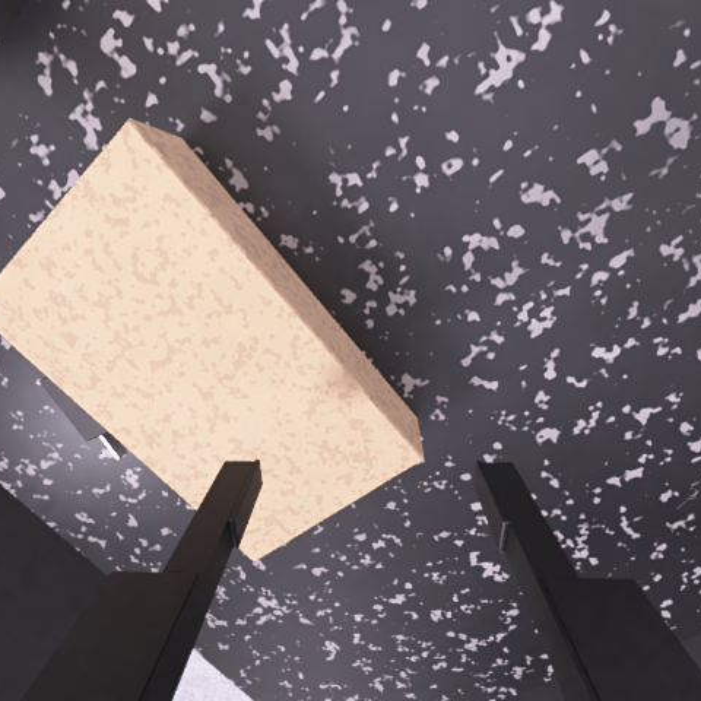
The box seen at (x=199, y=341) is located 3.1 in from the end effector's fingertips.
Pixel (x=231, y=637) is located 8.6 in from the end effector's fingertips.
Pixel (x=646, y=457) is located 6.0 in from the end effector's fingertips.
